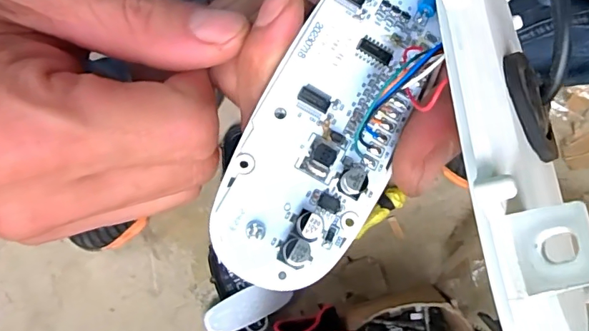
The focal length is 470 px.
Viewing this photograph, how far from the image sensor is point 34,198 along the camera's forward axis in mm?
130

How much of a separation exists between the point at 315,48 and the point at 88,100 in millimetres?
60

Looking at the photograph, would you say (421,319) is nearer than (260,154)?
No

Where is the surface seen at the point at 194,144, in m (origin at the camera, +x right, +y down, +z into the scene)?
(-0.027, -0.006, 0.134)

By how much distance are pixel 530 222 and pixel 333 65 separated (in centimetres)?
6.8

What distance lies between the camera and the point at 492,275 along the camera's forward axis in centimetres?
9.5

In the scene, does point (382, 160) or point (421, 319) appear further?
point (421, 319)

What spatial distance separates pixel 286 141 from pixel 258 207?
0.019 meters

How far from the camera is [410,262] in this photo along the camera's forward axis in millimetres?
607

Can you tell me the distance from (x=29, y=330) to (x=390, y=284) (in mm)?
456

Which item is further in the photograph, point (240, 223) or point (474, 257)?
point (474, 257)

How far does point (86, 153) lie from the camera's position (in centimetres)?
12.2

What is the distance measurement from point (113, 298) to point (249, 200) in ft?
1.884

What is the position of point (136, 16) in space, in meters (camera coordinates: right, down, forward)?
(-0.044, -0.042, 0.135)

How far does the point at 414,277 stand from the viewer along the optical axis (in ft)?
1.977

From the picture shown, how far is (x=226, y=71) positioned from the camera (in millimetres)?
147

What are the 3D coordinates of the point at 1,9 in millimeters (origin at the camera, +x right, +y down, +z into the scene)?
(-75, -41, 127)

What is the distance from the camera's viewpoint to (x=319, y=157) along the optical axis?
12.1 centimetres

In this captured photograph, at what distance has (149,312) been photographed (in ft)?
2.056

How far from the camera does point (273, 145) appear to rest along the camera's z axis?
4.88 inches

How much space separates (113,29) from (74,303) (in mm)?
589
